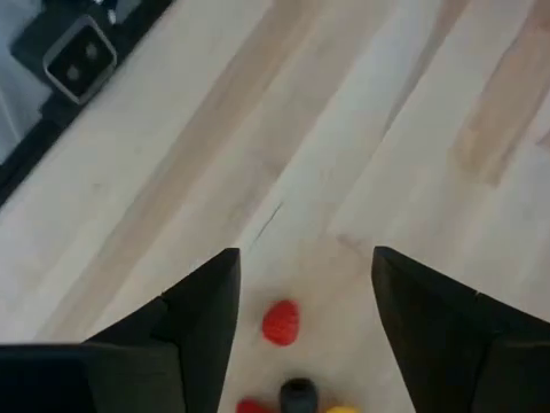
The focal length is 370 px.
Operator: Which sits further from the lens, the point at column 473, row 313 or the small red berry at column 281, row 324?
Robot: The small red berry at column 281, row 324.
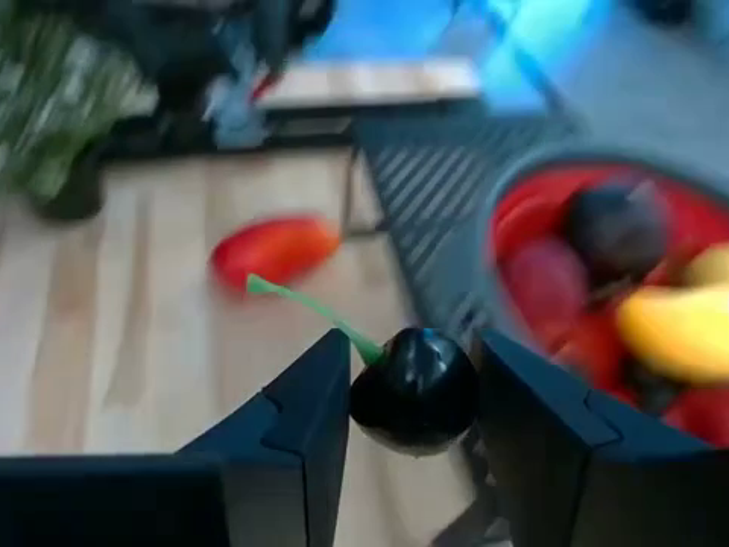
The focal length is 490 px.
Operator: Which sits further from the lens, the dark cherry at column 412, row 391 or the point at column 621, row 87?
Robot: The point at column 621, row 87.
